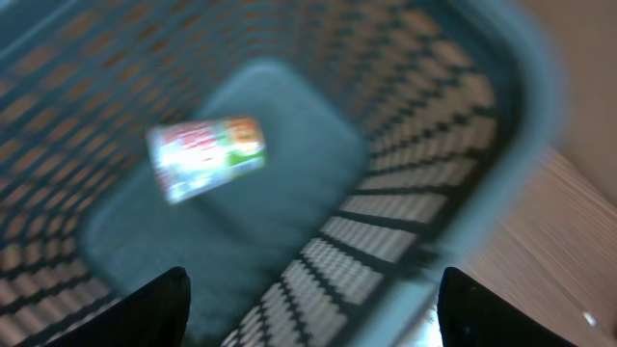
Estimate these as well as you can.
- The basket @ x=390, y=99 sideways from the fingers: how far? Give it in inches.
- 3.4 in right
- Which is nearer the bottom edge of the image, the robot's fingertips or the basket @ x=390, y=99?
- the robot's fingertips
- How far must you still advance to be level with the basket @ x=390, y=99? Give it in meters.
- 0.266 m
